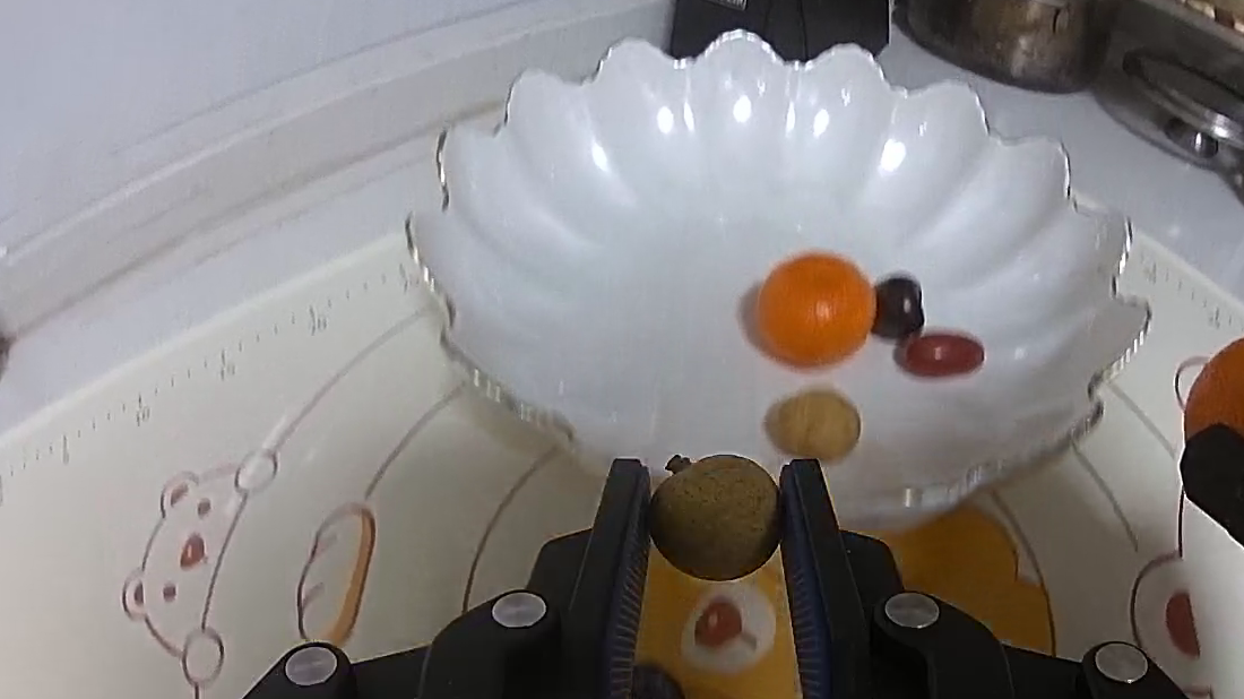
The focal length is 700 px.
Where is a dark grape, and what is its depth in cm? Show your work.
Location: (898, 305)
Opposite edges: (896, 344), (901, 275)
Span in the image = √((901 - 896)² + (344 - 275)²) = 69 px
Real span ≈ 2.8 cm
Distance from the camera = focal length · real span / span in the image = 700 · 2.8 / 69 = 28.4 cm
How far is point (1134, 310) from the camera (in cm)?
21.7
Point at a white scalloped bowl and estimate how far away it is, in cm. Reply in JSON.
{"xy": [608, 169], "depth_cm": 33.5}
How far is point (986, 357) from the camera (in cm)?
27.4
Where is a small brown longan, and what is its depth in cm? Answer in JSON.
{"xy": [716, 516], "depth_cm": 10.9}
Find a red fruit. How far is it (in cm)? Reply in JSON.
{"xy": [942, 356], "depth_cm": 26.3}
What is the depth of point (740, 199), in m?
0.35
